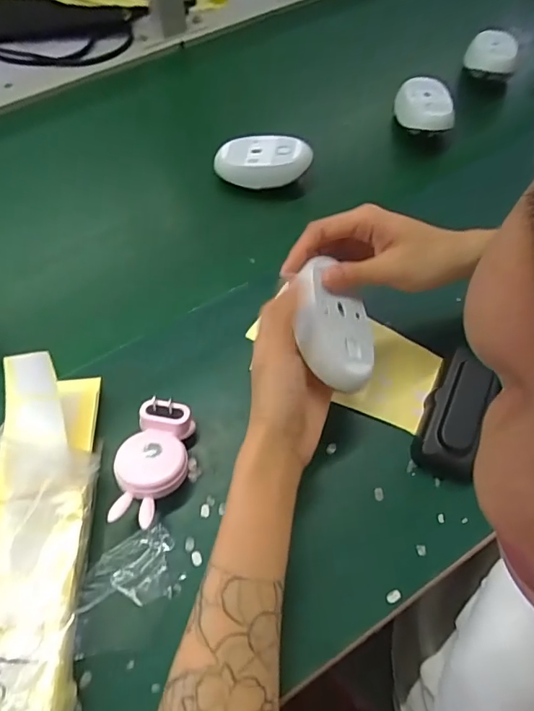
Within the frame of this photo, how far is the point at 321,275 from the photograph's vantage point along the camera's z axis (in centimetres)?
35.5

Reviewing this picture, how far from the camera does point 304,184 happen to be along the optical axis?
1.769 ft

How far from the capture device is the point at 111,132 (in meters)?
0.707

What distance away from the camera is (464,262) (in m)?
0.359

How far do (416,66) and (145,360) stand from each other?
34.53 inches

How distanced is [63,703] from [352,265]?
33.2cm

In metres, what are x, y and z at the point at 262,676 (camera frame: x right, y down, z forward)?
(-0.003, 0.184, 0.285)

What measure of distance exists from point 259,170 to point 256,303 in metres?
0.161

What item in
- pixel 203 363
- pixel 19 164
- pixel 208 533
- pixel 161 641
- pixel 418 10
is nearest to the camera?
pixel 161 641

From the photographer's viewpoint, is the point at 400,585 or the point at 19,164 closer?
the point at 400,585

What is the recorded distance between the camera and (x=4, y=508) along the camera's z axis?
0.354 m

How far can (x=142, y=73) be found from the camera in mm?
673

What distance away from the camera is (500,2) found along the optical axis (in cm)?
98.1

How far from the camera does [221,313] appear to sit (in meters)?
0.460

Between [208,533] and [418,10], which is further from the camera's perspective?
[418,10]

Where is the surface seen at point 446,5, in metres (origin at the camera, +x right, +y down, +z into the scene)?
(0.328, -0.640, 0.911)

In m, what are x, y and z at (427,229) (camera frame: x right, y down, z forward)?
(0.117, -0.091, 0.362)

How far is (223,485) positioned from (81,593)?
0.392ft

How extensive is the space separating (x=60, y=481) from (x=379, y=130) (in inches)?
37.89

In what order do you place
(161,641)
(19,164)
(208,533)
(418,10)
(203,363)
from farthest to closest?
(418,10) → (19,164) → (203,363) → (208,533) → (161,641)

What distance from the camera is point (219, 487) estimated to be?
0.383 meters

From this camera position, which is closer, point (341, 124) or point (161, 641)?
point (161, 641)

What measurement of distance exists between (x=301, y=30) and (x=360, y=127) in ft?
1.012
